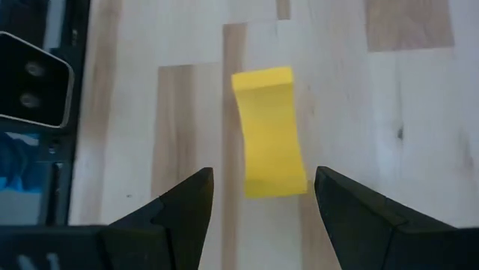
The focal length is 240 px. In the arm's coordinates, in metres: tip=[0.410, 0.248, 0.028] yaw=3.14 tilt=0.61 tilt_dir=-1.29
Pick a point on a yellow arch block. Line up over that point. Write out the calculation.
Yellow arch block: pixel (269, 131)
Where the gripper would land: (266, 178)
Gap right in the picture ≈ 0.002 m
Gap up in the picture ≈ 0.024 m
Picture right, in the arm's axes = (cos(yaw), sin(yaw)) = (cos(3.14), sin(3.14)) = (-1.000, 0.002)
Picture up, in the arm's axes = (-sin(yaw), cos(yaw)) = (-0.002, -1.000)
Move = gap right · picture right + gap up · picture up = 0.002 · (-1.000, 0.002) + 0.024 · (-0.002, -1.000) = (-0.002, -0.024) m
Target = tip + move = (0.410, 0.248) + (-0.002, -0.024) = (0.408, 0.224) m
Distance to move = √((-0.002)² + (-0.024)²) = 0.024 m
Lined up already (within 0.02 m)? 0.024 ≥ 0.02, so no
